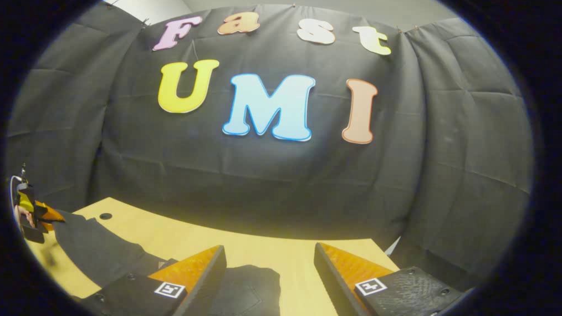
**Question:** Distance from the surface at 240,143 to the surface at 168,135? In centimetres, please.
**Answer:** 36.1 cm

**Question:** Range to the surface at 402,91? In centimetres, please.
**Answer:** 67.0 cm

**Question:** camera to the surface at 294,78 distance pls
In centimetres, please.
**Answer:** 69.1 cm

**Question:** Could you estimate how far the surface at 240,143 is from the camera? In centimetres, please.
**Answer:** 70.5 cm

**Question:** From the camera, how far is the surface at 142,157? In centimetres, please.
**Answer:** 71.9 cm

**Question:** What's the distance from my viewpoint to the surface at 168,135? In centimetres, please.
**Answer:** 72.0 cm

